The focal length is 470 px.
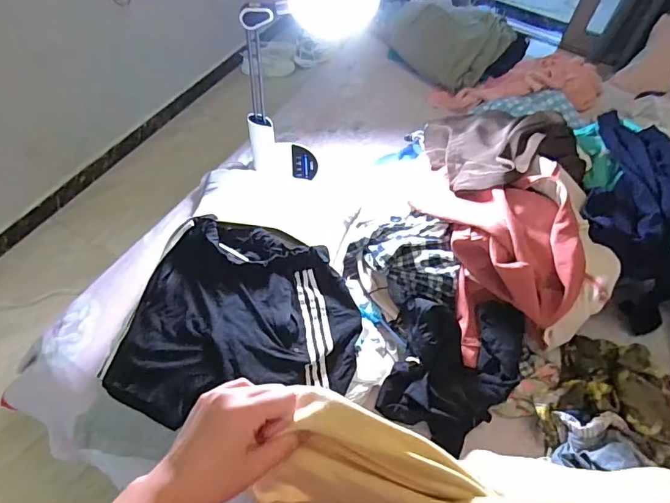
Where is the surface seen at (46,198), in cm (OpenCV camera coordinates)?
(-101.5, -18.6, 164.2)

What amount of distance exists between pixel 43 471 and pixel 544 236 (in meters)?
1.37

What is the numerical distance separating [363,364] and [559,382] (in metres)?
0.41

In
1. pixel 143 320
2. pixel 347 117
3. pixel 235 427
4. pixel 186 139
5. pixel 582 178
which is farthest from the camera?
pixel 186 139

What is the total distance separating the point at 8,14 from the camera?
50.01 inches

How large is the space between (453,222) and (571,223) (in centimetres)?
21.9

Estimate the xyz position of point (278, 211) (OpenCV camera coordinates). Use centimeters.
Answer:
(-13.5, -9.5, 111.2)

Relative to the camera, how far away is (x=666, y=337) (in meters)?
1.09

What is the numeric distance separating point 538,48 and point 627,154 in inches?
70.28

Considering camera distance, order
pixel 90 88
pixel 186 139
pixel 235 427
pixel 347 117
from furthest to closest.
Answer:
pixel 186 139, pixel 90 88, pixel 347 117, pixel 235 427

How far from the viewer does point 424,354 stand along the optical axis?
0.90 meters

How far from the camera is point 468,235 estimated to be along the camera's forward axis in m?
0.92

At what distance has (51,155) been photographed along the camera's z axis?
1582mm

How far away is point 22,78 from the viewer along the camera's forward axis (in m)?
1.39

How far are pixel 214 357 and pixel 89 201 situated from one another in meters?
1.12

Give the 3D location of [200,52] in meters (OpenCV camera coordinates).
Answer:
(-0.552, -0.812, 1.911)

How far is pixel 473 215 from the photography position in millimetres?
941

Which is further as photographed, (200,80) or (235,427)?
(200,80)

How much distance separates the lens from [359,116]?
4.716ft

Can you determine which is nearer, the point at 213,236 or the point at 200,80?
the point at 213,236

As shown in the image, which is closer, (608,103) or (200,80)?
(608,103)

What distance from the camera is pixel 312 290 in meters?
0.97

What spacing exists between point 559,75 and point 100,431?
1.53 meters
